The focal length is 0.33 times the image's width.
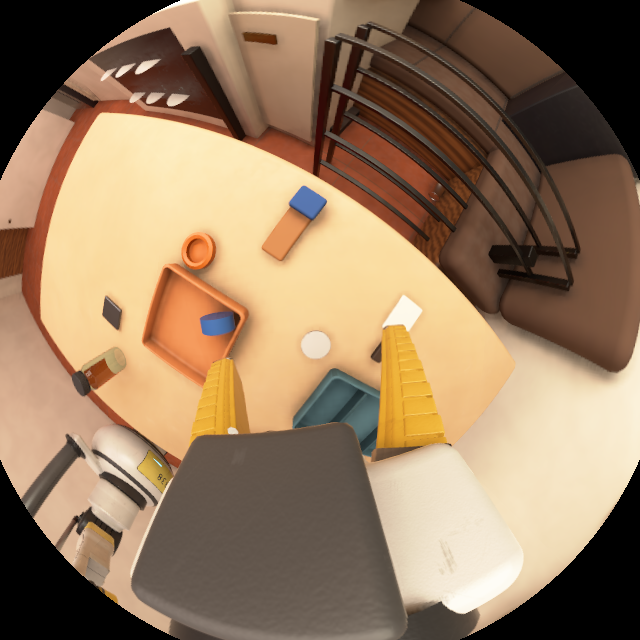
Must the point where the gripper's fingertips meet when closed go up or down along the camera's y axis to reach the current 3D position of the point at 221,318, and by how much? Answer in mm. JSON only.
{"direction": "up", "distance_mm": 32}

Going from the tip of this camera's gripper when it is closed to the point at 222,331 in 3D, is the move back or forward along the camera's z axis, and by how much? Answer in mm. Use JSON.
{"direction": "forward", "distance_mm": 81}

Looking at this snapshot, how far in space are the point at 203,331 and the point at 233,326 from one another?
4.2 centimetres

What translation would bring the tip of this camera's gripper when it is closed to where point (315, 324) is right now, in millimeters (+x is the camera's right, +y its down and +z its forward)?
(2, -24, 136)

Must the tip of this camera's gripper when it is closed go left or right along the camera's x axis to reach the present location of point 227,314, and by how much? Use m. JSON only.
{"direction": "left", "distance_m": 0.115}

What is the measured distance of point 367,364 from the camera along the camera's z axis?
325 mm

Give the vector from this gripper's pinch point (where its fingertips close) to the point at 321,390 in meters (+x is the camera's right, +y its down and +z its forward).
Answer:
(0.011, 0.074, 0.133)

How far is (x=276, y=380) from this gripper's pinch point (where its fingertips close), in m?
0.181

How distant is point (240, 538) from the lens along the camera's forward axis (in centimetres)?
1.3

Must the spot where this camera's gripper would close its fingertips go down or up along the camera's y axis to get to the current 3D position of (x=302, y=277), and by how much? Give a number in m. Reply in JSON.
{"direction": "up", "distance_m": 0.089}

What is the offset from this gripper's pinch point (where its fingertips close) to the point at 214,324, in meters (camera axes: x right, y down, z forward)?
(-0.123, -0.025, 0.074)

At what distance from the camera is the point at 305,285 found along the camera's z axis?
286 millimetres

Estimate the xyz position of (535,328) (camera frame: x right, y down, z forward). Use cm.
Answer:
(65.8, 2.6, 40.0)

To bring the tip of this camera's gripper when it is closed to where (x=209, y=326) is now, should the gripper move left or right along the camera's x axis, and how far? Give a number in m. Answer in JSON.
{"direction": "left", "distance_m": 0.130}

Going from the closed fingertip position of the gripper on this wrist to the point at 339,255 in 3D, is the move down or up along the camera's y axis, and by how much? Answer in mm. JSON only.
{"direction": "up", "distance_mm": 119}

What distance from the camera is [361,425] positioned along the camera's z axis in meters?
0.356

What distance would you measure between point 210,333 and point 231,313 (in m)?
0.041

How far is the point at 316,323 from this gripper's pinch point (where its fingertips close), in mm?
138

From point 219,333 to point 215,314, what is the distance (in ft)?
0.125

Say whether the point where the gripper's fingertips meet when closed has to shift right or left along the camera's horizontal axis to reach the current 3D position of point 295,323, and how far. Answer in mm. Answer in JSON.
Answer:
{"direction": "left", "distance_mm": 26}
